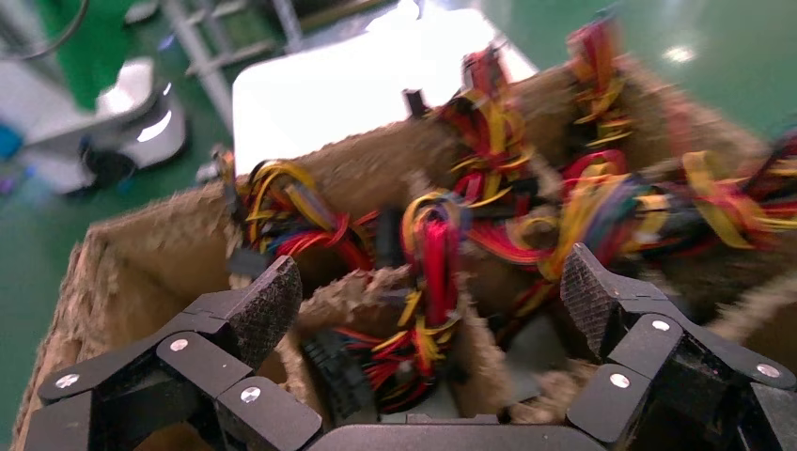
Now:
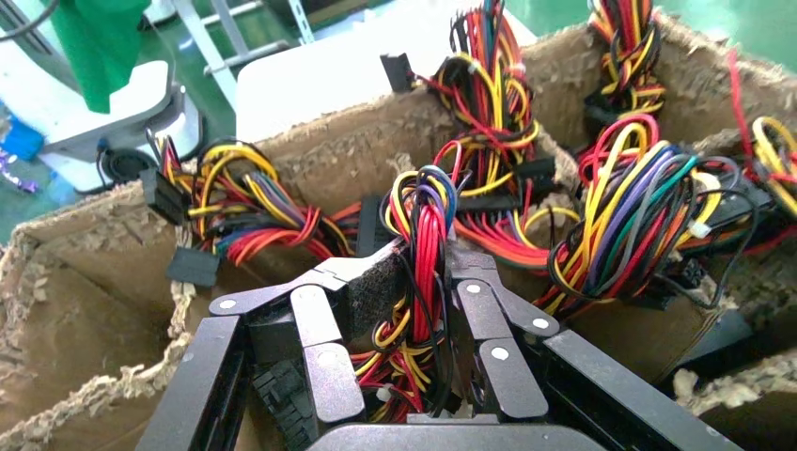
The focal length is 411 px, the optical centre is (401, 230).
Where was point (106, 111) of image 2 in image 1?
[92, 113]
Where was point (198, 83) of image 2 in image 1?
[182, 83]
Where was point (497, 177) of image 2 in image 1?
[494, 192]
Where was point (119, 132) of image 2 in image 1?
[102, 133]
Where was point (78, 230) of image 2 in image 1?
[141, 233]
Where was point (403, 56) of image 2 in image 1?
[418, 93]
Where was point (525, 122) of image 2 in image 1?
[518, 148]
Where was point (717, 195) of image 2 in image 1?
[658, 211]
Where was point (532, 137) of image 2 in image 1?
[523, 160]
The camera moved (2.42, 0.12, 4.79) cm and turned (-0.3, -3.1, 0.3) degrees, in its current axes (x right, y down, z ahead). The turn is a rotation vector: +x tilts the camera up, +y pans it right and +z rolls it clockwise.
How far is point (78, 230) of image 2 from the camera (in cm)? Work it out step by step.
Same point in image 1: (141, 233)
Lens distortion: small
Corrected for the turn = (141, 233) rotated by (0.3, 3.1, -0.3) degrees = (171, 232)
Shift in x = 171 - 78 = 93 px
Pixels from centre = 171 - 401 = -230 px
Depth = (focal length × move right - pixels from centre × move ahead) / shift = (411 × 2.42 - (-230) × 4.79) / 93 = (994.62 - (-1101.7)) / 93 = 2096.32 / 93 = 22.5 cm
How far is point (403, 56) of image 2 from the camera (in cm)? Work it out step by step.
Same point in image 1: (418, 93)
Lens distortion: small
Corrected for the turn = (418, 93) rotated by (0.3, 3.1, -0.3) degrees = (440, 90)
Shift in x = 440 - 403 = 37 px
Pixels from centre = 440 - 401 = 39 px
Depth = (focal length × move right - pixels from centre × move ahead) / shift = (411 × 2.42 - 39 × 4.79) / 37 = (994.62 - 186.81) / 37 = 807.81 / 37 = 21.8 cm
